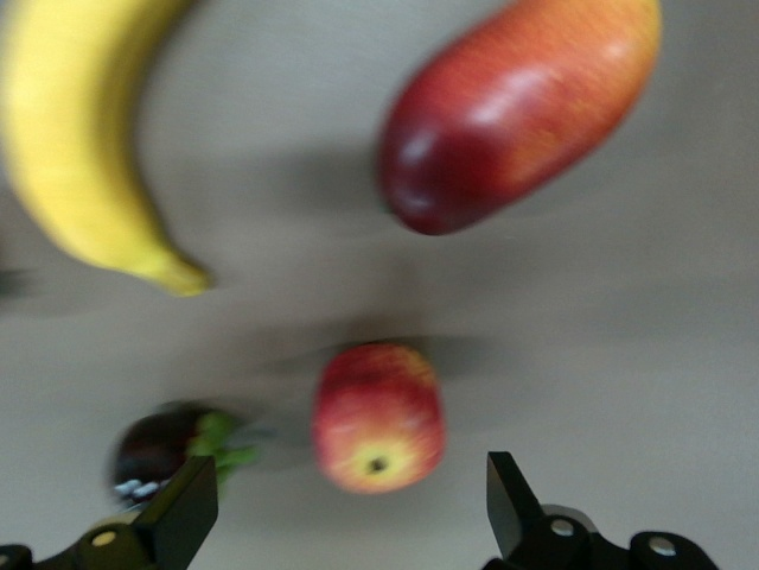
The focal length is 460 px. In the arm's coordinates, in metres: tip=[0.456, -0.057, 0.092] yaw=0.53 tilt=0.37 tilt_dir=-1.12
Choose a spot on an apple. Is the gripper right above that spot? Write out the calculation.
Apple: pixel (376, 415)
Spot straight below the gripper: (368, 324)
Error right in the picture ≈ 0.006 m
Error up in the picture ≈ -0.016 m
Picture right, in the arm's axes = (cos(yaw), sin(yaw)) = (cos(0.53), sin(0.53)) = (0.863, 0.506)
Picture up, in the arm's axes = (-sin(yaw), cos(yaw)) = (-0.506, 0.863)
Move = error right × picture right + error up × picture up = 0.006 × (0.863, 0.506) + (-0.016) × (-0.506, 0.863) = (0.013, -0.011) m
Target = tip + move = (0.456, -0.057) + (0.013, -0.011) = (0.469, -0.068) m
Distance to move = √(0.013² + (-0.011)²) = 0.017 m
Lined up (within 0.02 m)? 0.017 < 0.02, so yes
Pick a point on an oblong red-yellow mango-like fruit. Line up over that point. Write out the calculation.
Oblong red-yellow mango-like fruit: pixel (523, 106)
Spot straight below the gripper: (368, 324)
Error right in the picture ≈ 0.056 m
Error up in the picture ≈ 0.115 m
Picture right, in the arm's axes = (cos(yaw), sin(yaw)) = (cos(0.53), sin(0.53)) = (0.863, 0.506)
Picture up, in the arm's axes = (-sin(yaw), cos(yaw)) = (-0.506, 0.863)
Move = error right × picture right + error up × picture up = 0.056 × (0.863, 0.506) + 0.115 × (-0.506, 0.863) = (-0.010, 0.128) m
Target = tip + move = (0.456, -0.057) + (-0.010, 0.128) = (0.446, 0.071) m
Distance to move = √((-0.010)² + 0.128²) = 0.128 m
Lined up already (within 0.02 m)? 0.128 ≥ 0.02, so no
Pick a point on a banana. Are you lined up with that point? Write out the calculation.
Banana: pixel (70, 143)
Spot straight below the gripper: (368, 324)
Error right in the picture ≈ -0.114 m
Error up in the picture ≈ 0.103 m
Picture right, in the arm's axes = (cos(yaw), sin(yaw)) = (cos(0.53), sin(0.53)) = (0.863, 0.506)
Picture up, in the arm's axes = (-sin(yaw), cos(yaw)) = (-0.506, 0.863)
Move = error right × picture right + error up × picture up = -0.114 × (0.863, 0.506) + 0.103 × (-0.506, 0.863) = (-0.150, 0.031) m
Target = tip + move = (0.456, -0.057) + (-0.150, 0.031) = (0.306, -0.026) m
Distance to move = √((-0.150)² + 0.031²) = 0.153 m
Lined up (within 0.02 m)? 0.153 ≥ 0.02, so no
